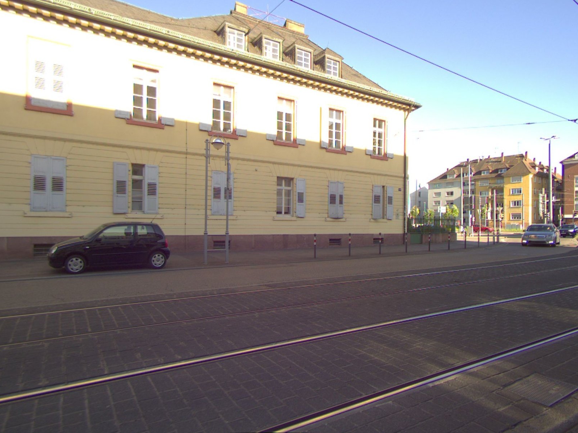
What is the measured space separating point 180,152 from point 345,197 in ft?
32.9

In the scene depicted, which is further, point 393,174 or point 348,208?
point 393,174

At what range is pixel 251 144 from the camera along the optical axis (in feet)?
58.2

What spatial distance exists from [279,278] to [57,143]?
10.2 meters

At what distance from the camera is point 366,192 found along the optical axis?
2221 centimetres

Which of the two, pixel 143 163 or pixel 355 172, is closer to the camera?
pixel 143 163

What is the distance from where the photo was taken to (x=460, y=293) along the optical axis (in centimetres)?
709

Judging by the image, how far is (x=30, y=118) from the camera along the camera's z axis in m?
12.7

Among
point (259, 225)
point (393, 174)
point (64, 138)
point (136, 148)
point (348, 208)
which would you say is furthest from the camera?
point (393, 174)

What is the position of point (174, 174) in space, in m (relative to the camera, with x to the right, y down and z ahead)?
(-5.10, -1.78, 15.66)

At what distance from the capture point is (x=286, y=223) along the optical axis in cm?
1891

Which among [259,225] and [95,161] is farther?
[259,225]

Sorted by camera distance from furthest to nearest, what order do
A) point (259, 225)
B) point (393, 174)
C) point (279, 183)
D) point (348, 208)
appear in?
point (393, 174) → point (348, 208) → point (279, 183) → point (259, 225)

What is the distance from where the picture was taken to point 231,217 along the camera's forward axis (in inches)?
675

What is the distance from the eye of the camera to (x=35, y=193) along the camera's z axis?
12801 millimetres

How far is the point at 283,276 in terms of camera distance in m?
9.82

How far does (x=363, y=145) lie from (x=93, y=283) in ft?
56.9

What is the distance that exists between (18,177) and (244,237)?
9379 mm

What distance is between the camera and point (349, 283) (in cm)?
822

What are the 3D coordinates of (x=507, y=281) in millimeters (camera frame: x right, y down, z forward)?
(5126, 1478, 8601)

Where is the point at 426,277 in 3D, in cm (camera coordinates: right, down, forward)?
(348, 150, 920)

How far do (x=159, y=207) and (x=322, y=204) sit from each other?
9.05 meters

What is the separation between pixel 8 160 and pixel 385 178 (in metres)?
19.5
